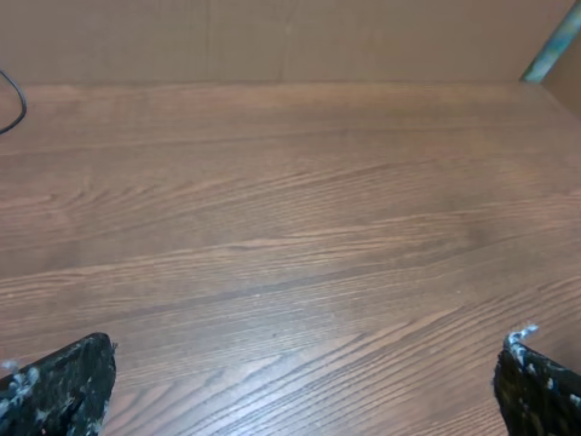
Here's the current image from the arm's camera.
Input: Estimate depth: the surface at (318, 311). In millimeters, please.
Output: ~495 mm
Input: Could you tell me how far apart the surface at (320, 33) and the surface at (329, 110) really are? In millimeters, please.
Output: ~146 mm
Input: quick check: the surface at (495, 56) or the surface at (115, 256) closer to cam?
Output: The surface at (115, 256)
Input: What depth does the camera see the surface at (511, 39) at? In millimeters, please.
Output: ~898 mm
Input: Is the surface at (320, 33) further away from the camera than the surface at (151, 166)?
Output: Yes
